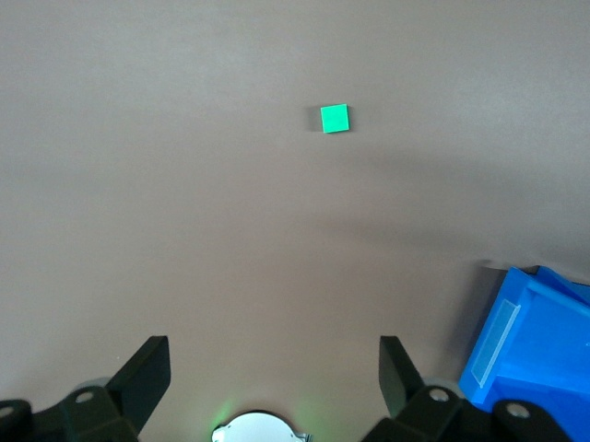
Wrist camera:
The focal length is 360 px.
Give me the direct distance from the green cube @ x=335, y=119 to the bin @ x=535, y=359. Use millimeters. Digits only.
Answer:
547
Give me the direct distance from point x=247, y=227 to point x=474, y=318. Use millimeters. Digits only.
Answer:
416
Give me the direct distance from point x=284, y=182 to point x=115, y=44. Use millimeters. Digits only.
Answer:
315
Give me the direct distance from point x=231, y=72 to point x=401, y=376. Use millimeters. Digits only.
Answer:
498
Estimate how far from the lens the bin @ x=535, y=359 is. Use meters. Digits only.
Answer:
0.625
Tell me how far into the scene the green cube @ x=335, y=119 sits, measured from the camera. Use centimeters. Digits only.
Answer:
49.7
